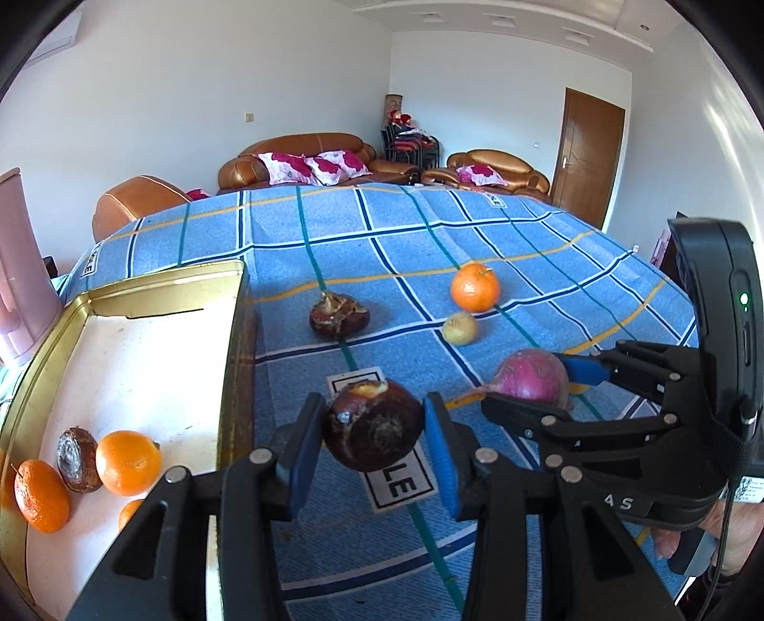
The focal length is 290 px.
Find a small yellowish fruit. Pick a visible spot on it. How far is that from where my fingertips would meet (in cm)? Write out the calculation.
Where the fingertips would meet: pixel (373, 402), depth ~ 13.1 cm
Small yellowish fruit: pixel (460, 328), depth ~ 21.3 cm
Forward = object depth - fingertip depth = 21.3 - 13.1 = 8.2 cm
Right of the fingertips ~ 6.5 cm
Down from the fingertips ~ -3.3 cm
Total distance = sqrt(forward**2 + right**2 + down**2) = sqrt(8.2**2 + 6.5**2 + (-3.3)**2) = 11.0 cm
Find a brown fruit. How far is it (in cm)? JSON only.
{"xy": [372, 421], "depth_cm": 10.3}
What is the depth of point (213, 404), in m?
0.16
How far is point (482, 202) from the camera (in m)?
0.41
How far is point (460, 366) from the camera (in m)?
0.21
